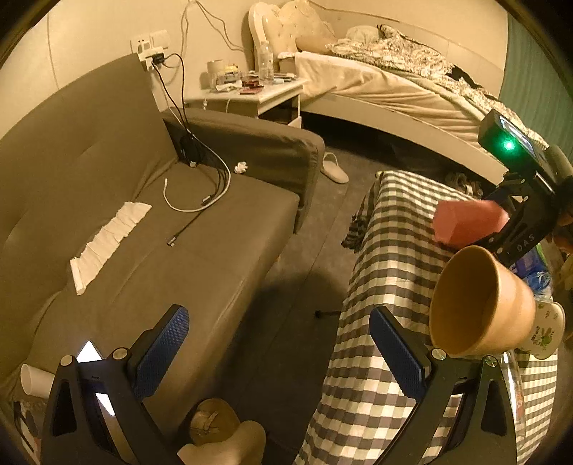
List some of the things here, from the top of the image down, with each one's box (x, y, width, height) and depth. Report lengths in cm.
1. clear plastic bottle: [258, 41, 16, 44], 62.8 cm
2. white nightstand: [184, 78, 124, 50], 79.3 cm
3. crumpled white tissue: [216, 80, 26, 12], 69.1 cm
4. beige slipper: [321, 152, 28, 32], 107.3 cm
5. crumpled white tissue: [234, 162, 14, 12], 60.4 cm
6. white tissue strip: [70, 202, 81, 93], 49.5 cm
7. beige slipper: [189, 398, 52, 48], 41.4 cm

